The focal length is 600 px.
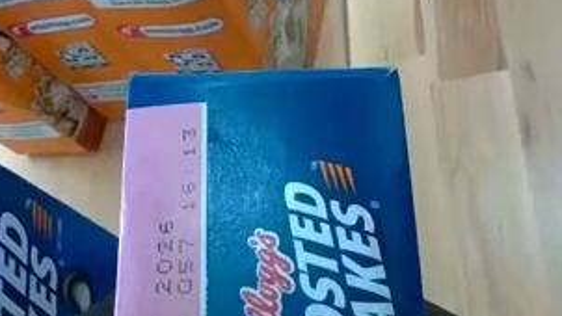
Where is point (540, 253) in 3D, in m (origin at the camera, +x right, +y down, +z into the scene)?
(0.134, 0.051, 0.327)

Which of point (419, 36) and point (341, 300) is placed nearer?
point (341, 300)

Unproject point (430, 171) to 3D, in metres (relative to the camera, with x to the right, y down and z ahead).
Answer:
(0.086, 0.009, 0.364)

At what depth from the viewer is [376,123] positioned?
91 mm

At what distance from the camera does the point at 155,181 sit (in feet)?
0.284

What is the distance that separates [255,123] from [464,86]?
31.4cm

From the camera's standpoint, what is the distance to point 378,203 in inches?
3.39

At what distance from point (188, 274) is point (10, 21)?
149 millimetres

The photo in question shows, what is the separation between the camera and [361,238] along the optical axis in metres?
0.084

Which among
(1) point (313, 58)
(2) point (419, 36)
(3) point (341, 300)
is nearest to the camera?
(3) point (341, 300)

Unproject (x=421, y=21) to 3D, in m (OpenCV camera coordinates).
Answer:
(0.089, -0.087, 0.410)

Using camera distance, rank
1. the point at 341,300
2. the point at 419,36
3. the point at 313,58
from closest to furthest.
the point at 341,300, the point at 313,58, the point at 419,36

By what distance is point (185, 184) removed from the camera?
0.284 feet

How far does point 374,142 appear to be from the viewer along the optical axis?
0.295 ft

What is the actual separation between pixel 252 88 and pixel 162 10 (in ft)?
0.276

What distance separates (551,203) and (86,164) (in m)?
0.243

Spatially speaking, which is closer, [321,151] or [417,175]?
[321,151]

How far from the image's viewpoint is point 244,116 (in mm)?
91

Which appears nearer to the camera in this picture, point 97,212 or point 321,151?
point 321,151

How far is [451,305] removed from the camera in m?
0.328

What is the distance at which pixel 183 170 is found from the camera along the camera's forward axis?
8.7 cm

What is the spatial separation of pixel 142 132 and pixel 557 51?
341 millimetres
